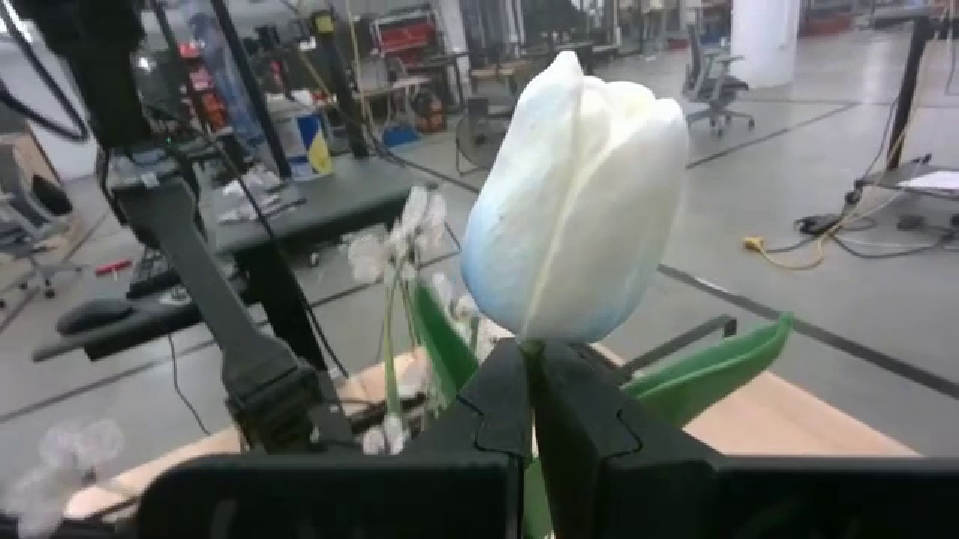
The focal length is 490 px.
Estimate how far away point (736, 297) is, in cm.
218.1
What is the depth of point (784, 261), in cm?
235.5
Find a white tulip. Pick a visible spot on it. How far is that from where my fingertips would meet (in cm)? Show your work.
Where the fingertips would meet: at (528, 354), depth ~ 10.9 cm
White tulip: at (574, 208), depth ~ 8.7 cm
Forward = object depth - fingertip depth = 8.7 - 10.9 = -2.2 cm
Right of the fingertips ~ 0.6 cm
Down from the fingertips ~ -3.0 cm
Straight-line distance = sqrt(forward**2 + right**2 + down**2) = sqrt((-2.2)**2 + 0.6**2 + (-3.0)**2) = 3.8 cm
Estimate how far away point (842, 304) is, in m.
1.996
